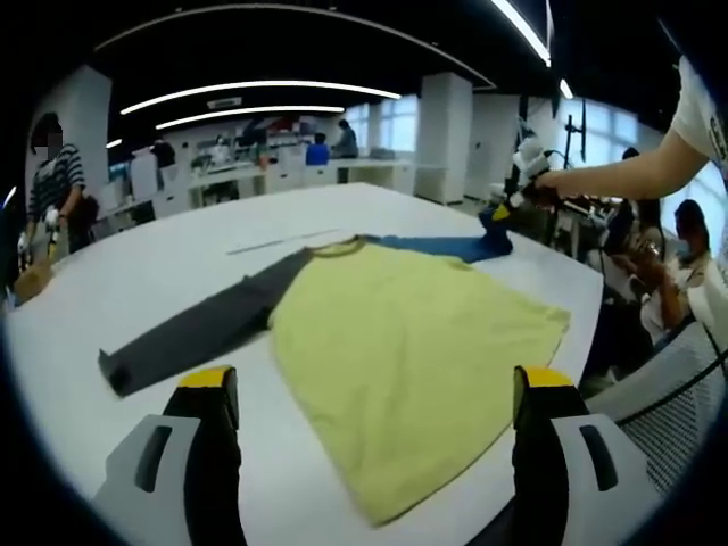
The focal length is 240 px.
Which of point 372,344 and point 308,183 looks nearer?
point 372,344

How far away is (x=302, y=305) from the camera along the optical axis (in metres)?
0.316

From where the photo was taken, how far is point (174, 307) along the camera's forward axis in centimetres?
28.0

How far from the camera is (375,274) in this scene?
1.288 ft

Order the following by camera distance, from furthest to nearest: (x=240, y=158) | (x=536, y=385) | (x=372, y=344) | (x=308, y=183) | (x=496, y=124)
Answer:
(x=240, y=158) > (x=496, y=124) > (x=308, y=183) > (x=372, y=344) > (x=536, y=385)

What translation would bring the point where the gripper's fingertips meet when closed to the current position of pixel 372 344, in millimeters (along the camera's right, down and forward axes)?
(1, 34, 136)

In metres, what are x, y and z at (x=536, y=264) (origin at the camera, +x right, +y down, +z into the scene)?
(0.370, -0.009, 0.462)

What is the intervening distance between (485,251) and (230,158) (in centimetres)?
567.0

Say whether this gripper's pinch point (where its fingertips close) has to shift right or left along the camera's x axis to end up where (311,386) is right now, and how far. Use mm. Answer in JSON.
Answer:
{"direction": "left", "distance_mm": 58}

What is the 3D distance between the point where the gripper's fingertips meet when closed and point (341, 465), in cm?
10.4

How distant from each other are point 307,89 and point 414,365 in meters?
6.013

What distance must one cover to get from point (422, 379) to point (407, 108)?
5.443 meters

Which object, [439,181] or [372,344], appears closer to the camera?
[372,344]

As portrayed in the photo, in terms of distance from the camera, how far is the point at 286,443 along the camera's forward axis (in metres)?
0.151

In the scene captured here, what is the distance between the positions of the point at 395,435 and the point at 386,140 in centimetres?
579.7

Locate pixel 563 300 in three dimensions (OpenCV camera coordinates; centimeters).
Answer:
(34.2, 5.9, 33.4)

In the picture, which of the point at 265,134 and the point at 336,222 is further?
the point at 265,134

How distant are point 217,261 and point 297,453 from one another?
0.411 metres

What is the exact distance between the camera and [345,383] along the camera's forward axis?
21.2 cm

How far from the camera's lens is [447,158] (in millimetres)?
3732

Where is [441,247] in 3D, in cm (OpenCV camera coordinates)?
(14.5, -4.5, 50.3)

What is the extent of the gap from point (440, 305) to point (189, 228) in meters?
0.764

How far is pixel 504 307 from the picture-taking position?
32.4 centimetres

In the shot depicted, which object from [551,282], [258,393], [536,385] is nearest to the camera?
[536,385]

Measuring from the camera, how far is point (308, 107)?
4.718 m

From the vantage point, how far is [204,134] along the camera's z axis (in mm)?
3887

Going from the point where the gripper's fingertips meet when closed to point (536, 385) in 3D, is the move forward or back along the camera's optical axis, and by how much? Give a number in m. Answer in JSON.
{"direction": "back", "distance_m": 0.051}
